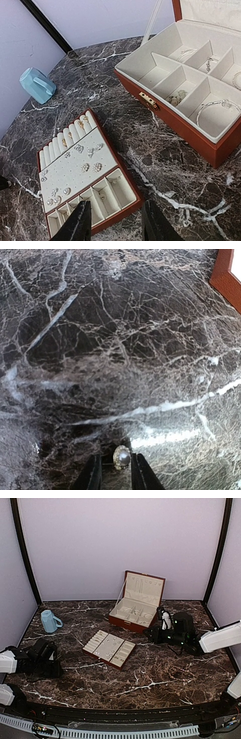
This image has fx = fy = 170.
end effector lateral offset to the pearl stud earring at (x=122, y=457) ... 0.3cm right.
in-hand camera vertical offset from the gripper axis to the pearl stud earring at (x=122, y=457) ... 0.4cm up.
